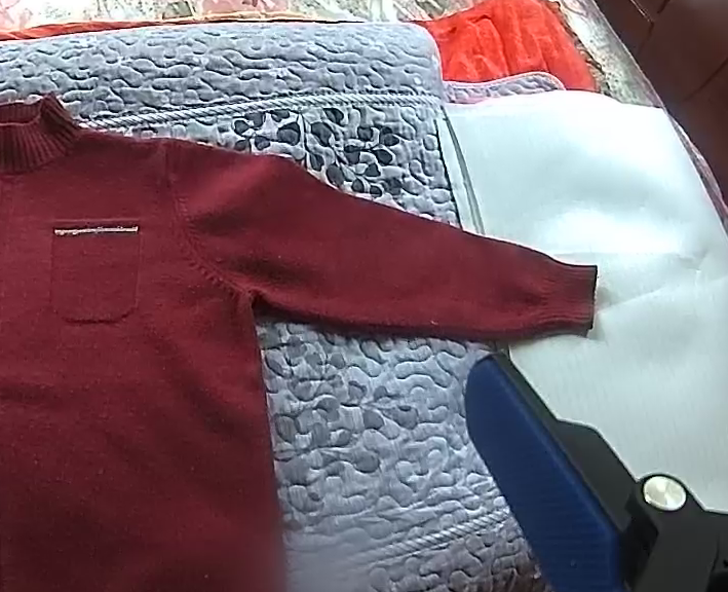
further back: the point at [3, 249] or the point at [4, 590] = point at [3, 249]
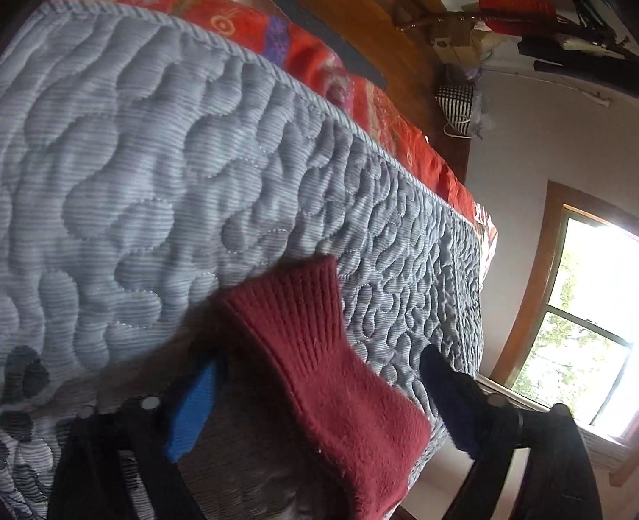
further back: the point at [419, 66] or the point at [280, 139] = point at [419, 66]
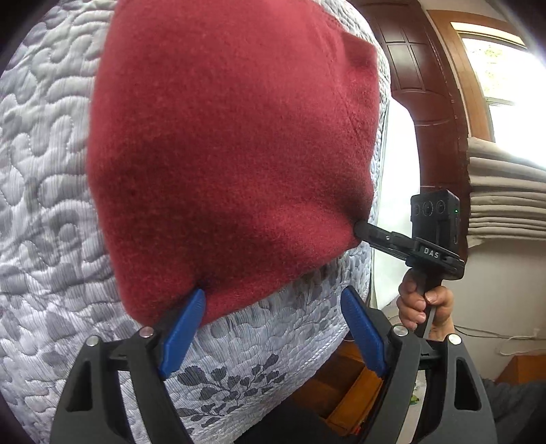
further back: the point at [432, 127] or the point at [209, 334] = point at [432, 127]
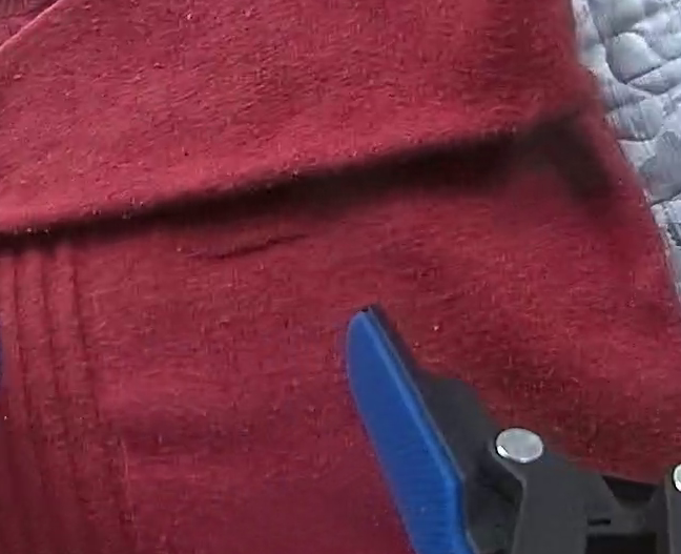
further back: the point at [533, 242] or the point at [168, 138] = point at [168, 138]
